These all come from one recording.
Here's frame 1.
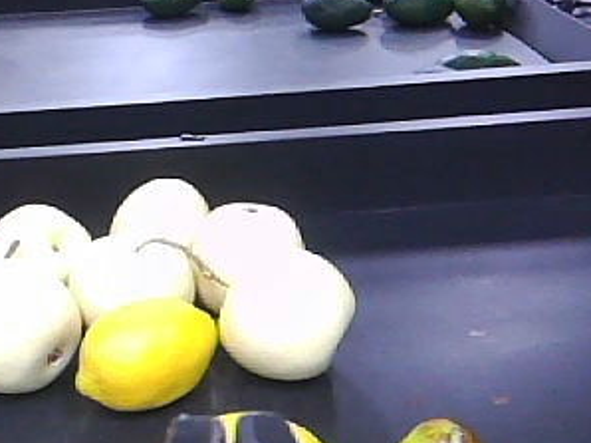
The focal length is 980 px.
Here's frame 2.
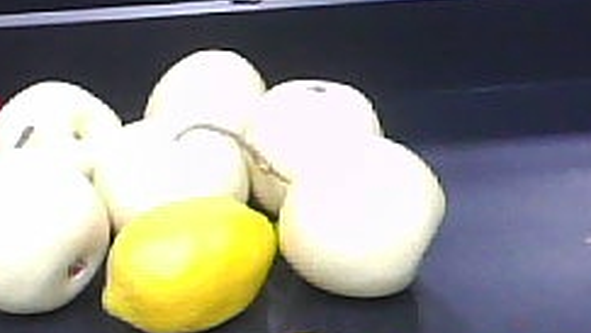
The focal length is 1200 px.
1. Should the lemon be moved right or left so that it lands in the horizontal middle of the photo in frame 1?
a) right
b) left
a
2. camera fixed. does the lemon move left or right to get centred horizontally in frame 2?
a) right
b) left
a
